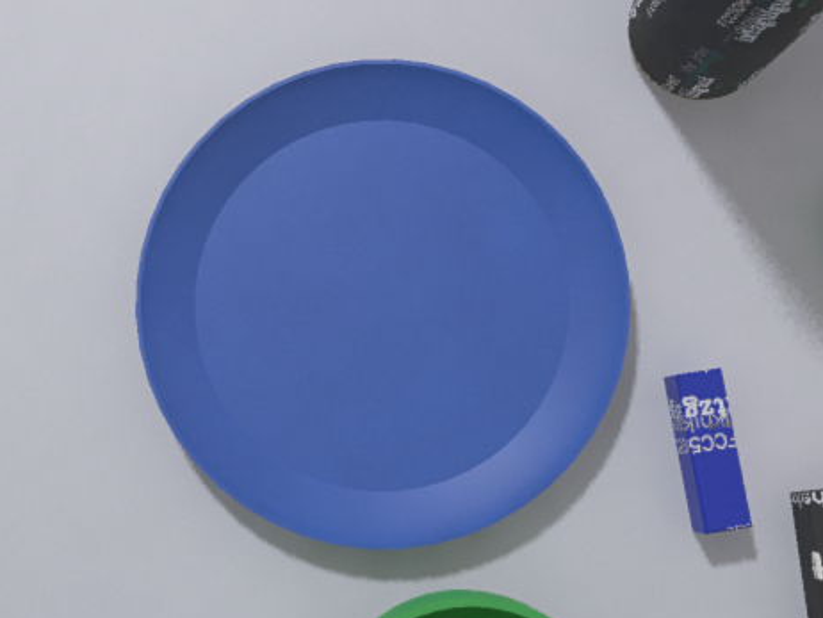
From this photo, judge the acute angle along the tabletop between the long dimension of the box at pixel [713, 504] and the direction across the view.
About 81°

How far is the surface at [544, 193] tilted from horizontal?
About 29°

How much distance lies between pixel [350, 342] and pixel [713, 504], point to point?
About 5.4 in

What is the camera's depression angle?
About 82°

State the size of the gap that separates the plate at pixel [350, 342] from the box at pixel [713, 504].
About 0.7 in

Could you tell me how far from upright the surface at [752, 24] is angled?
About 0°

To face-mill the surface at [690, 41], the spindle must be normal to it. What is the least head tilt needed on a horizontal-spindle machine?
About 0°

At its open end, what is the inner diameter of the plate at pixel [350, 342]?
About 6.7 in

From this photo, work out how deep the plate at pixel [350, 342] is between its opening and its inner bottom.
About 0.5 in

